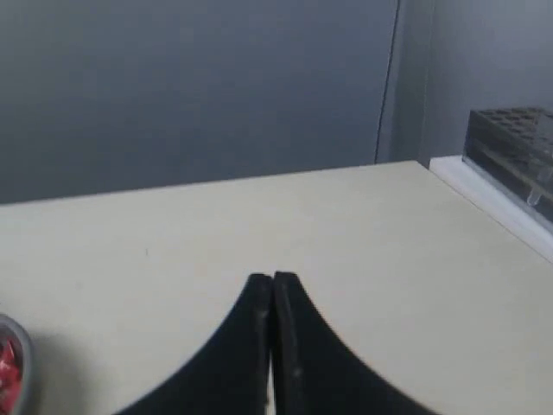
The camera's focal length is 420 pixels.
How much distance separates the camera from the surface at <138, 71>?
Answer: around 0.779 m
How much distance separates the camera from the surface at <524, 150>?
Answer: around 0.551 m
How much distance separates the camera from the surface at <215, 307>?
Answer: around 0.427 m
